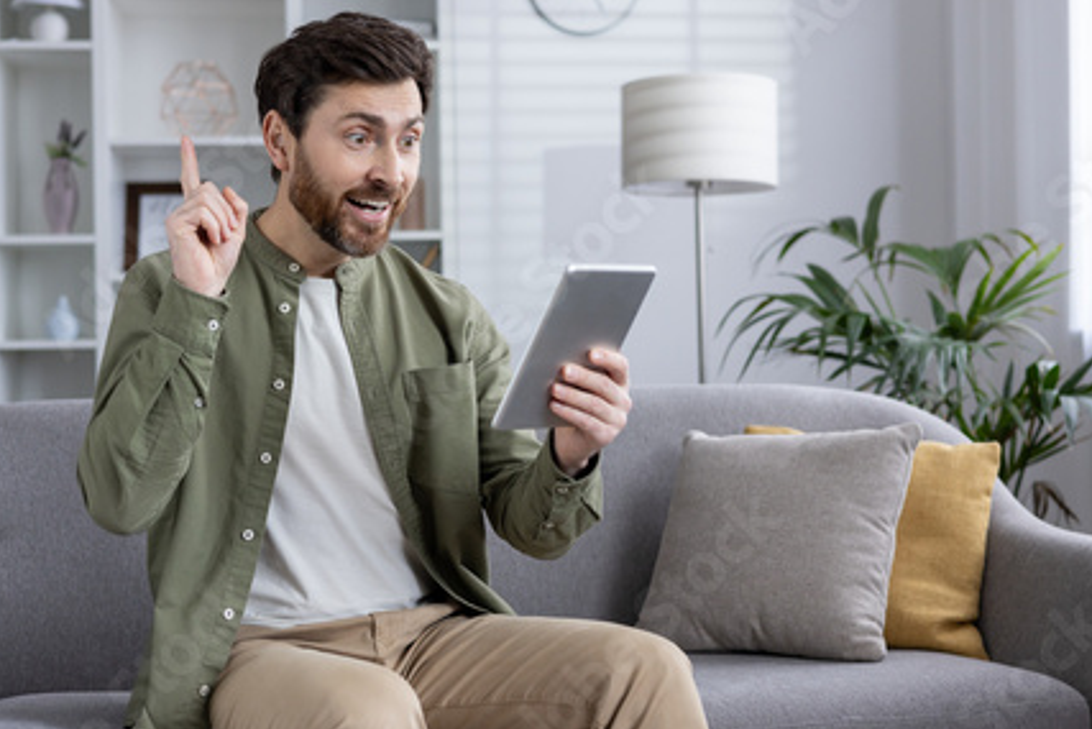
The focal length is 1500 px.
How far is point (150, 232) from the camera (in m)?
4.31
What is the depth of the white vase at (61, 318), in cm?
419.1
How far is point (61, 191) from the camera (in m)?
4.22
